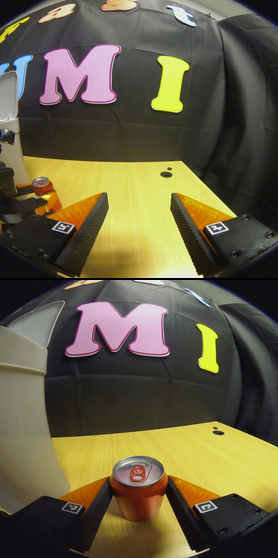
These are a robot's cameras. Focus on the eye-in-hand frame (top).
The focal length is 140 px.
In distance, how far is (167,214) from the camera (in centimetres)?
32.7

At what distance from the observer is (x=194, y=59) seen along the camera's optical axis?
1.646 feet

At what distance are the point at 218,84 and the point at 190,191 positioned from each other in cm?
62.7

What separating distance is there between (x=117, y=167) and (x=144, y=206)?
0.282m

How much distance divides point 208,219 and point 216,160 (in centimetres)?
74.3

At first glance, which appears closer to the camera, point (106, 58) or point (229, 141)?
point (106, 58)

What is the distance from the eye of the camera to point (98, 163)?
623 millimetres

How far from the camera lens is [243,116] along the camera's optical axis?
0.515 m

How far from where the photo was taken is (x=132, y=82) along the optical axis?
0.495m

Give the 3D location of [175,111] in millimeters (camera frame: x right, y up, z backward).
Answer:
(168, 147, -582)

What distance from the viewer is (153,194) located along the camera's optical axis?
0.425 metres

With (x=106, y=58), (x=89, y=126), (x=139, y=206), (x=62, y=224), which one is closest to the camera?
(x=62, y=224)

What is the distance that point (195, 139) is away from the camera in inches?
26.54

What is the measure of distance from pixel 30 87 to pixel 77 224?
0.649m

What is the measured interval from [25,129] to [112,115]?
464 mm

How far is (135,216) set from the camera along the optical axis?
1.048 ft

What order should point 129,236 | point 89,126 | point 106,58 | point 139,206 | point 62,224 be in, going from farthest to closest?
point 89,126, point 106,58, point 139,206, point 129,236, point 62,224

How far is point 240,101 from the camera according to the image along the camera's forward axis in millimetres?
516

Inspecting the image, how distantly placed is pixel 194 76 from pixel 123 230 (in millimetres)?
731

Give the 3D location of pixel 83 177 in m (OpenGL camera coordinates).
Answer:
(-0.229, -0.180, -0.495)

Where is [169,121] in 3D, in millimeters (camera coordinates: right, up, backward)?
(141, 94, -602)

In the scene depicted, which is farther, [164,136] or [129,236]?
[164,136]

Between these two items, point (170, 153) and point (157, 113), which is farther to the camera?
point (170, 153)
